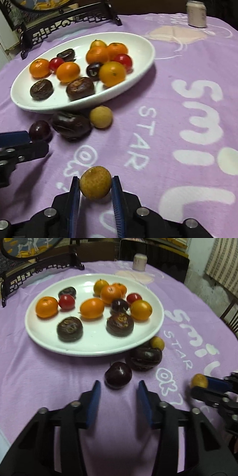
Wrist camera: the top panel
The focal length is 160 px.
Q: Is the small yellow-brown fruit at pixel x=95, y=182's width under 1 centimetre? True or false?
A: false
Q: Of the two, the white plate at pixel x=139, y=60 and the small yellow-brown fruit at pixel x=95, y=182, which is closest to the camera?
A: The small yellow-brown fruit, I think.
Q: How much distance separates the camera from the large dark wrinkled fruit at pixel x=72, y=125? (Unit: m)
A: Its depth is about 0.165 metres.
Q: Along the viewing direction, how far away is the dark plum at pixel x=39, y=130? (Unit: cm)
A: About 17.9 centimetres.
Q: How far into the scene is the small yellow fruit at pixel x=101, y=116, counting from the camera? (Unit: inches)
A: That's 6.7 inches.
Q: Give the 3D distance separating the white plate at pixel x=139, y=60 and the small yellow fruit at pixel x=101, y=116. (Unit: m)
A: The distance is about 0.135 metres.
